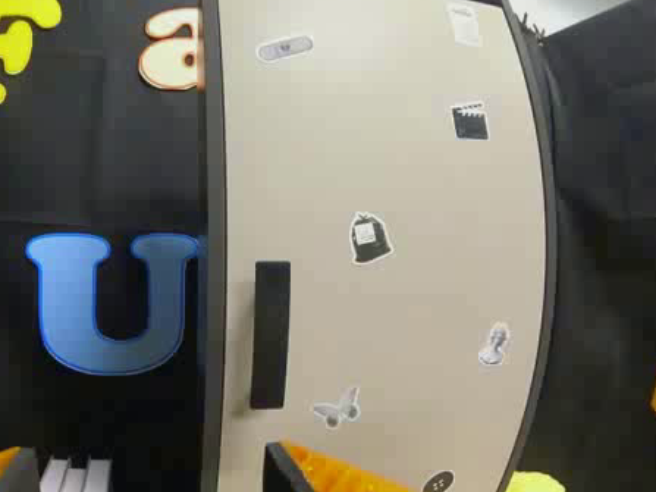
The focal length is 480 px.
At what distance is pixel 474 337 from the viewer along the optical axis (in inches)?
18.30

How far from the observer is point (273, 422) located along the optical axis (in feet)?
1.329

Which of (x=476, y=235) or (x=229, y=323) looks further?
(x=476, y=235)

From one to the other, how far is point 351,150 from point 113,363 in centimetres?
62.8

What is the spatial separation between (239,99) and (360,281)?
21.5 cm

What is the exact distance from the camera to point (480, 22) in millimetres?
494

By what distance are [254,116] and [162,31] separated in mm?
604

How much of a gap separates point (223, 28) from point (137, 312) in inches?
23.38

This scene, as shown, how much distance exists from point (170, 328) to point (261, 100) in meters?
0.559

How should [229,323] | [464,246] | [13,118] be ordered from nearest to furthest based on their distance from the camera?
1. [229,323]
2. [464,246]
3. [13,118]

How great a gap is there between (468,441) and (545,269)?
8.64 inches

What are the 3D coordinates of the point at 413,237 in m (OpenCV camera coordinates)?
(0.082, -0.009, 0.443)

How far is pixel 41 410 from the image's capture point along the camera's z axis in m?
0.715

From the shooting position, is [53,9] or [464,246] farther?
[53,9]

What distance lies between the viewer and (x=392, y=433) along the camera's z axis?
440 mm

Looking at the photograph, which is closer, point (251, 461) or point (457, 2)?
point (251, 461)

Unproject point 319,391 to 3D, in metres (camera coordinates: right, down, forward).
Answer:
(0.000, 0.149, 0.416)

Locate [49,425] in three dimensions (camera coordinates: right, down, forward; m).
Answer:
(-0.496, 0.406, 0.719)

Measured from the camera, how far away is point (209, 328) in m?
0.396

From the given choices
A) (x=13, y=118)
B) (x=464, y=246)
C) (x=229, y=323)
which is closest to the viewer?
(x=229, y=323)

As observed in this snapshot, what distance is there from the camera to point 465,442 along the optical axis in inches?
18.50

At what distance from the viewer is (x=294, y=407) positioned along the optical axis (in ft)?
1.344

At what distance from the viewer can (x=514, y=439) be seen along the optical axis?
0.490 meters
